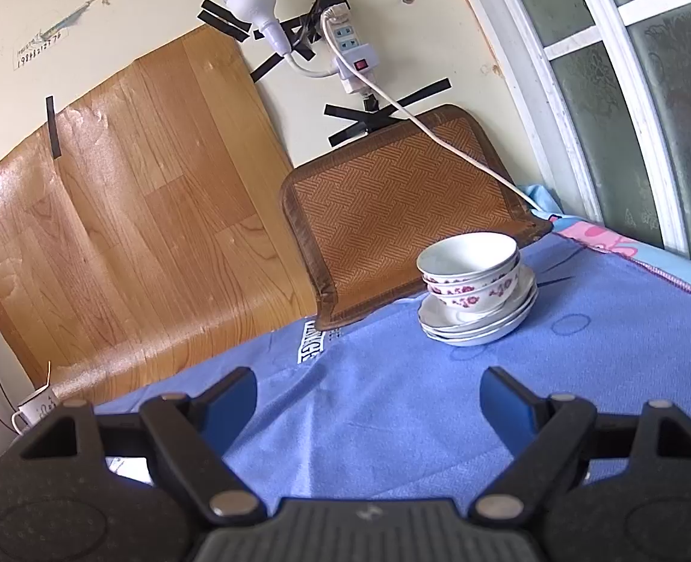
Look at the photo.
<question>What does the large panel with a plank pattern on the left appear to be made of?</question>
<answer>It appears to be made of wood or a sheet with a wood-grain finish.</answer>
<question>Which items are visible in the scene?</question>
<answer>The scene includes bowls and plates, a blue cloth, a brown woven mat or cushion, a wood-grain panel, a power strip with a white cord, strips of black tape, a white-framed window or door, part of a cup, and a dark gripper.</answer>
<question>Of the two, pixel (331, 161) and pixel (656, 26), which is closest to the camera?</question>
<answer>Pixel (656, 26).</answer>
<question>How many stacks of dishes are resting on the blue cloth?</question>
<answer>There is one stack of dishes on the blue cloth.</answer>
